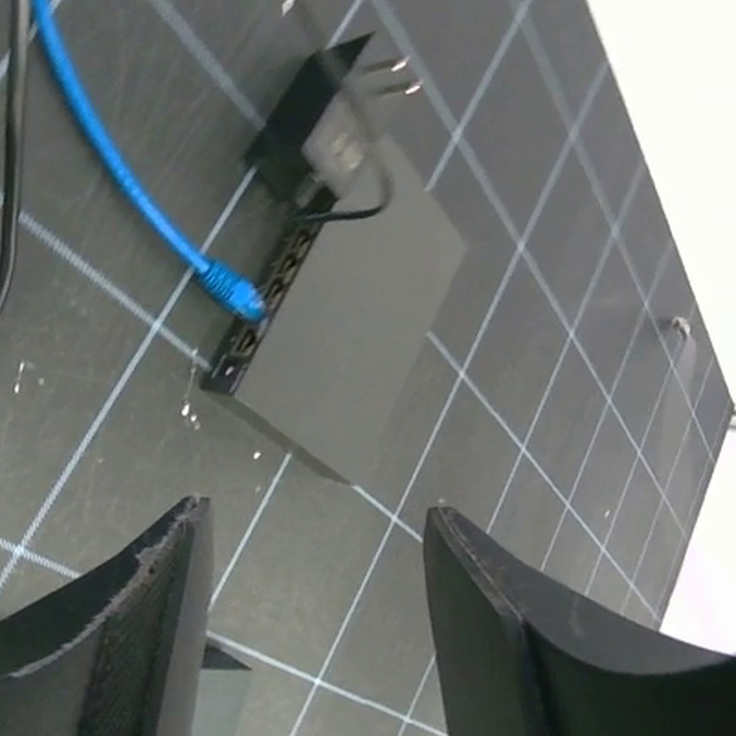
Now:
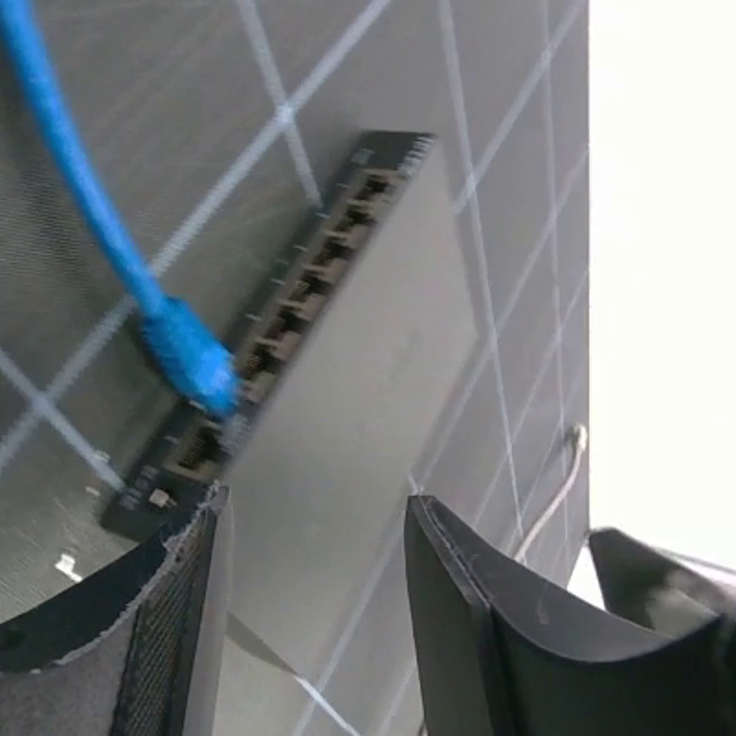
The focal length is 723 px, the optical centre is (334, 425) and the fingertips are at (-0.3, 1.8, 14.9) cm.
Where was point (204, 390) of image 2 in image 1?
[239, 308]
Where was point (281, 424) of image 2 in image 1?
[287, 321]
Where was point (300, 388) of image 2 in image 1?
[296, 299]
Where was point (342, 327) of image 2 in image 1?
[325, 259]
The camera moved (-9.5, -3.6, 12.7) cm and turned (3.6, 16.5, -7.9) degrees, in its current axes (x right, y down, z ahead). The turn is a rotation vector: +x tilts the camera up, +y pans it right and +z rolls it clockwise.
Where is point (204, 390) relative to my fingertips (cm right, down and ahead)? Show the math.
Same point in image 1: (239, 308)
Lens distortion: small
Corrected for the turn = (239, 308) rotated by (-3.6, -16.5, 7.9) degrees = (31, 319)
Disparity in x = 31 - 204 = -173 px
Pixels from centre = 31 - 334 = -303 px
Depth = (focal length × move right - pixels from centre × move ahead) / disparity = (723 × (-9.5) - (-303) × 12.7) / (-173) = (-6868.5 - (-3848.1)) / (-173) = -3020.4 / (-173) = 17.5 cm
Right of the camera = (x - centre x) × depth / focal length = (204 - 334) × 17.5 / 723 = -3.1 cm
Down from the camera = (y - centre y) × depth / focal length = (390 - 425) × 17.5 / 723 = -0.8 cm
Offset = (right, down, depth) - fingertips = (-3.1, -0.8, 17.5) - (-0.3, 1.8, 14.9) = (-2.8, -2.6, 2.6) cm
Would closing now pinch that exact spot? no
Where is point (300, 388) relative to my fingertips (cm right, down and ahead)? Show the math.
Same point in image 1: (296, 299)
Lens distortion: small
Corrected for the turn = (296, 299) rotated by (-3.6, -16.5, 7.9) degrees = (96, 321)
Disparity in x = 96 - 300 = -204 px
Pixels from centre = 96 - 334 = -238 px
Depth = (focal length × move right - pixels from centre × move ahead) / disparity = (723 × (-9.5) - (-238) × 12.7) / (-204) = (-6868.5 - (-3022.6)) / (-204) = -3845.9 / (-204) = 18.9 cm
Right of the camera = (x - centre x) × depth / focal length = (300 - 334) × 18.9 / 723 = -0.9 cm
Down from the camera = (y - centre y) × depth / focal length = (388 - 425) × 18.9 / 723 = -1.0 cm
Offset = (right, down, depth) - fingertips = (-0.9, -1.0, 18.9) - (-0.3, 1.8, 14.9) = (-0.6, -2.8, 4.0) cm
Would closing now pinch that exact spot? no
